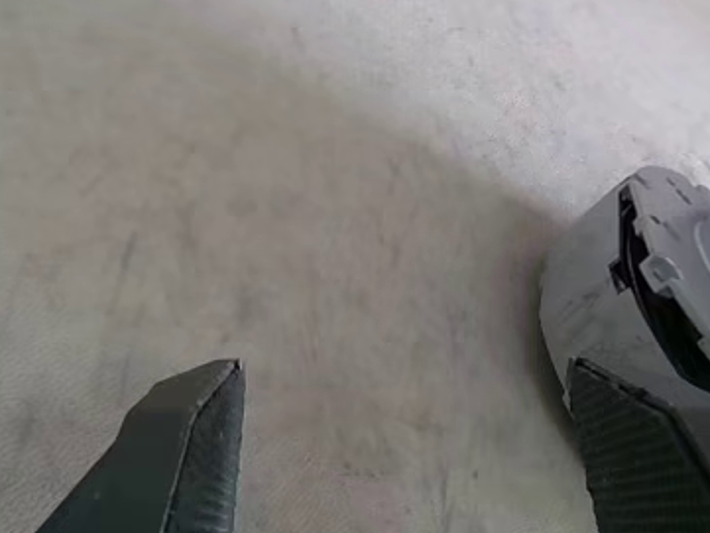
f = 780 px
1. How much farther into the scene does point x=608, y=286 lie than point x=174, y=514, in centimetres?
6
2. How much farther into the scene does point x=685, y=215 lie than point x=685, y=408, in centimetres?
8
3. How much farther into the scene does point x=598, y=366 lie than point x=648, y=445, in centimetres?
3
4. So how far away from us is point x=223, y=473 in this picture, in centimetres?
10
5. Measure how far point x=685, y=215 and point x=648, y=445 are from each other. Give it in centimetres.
9
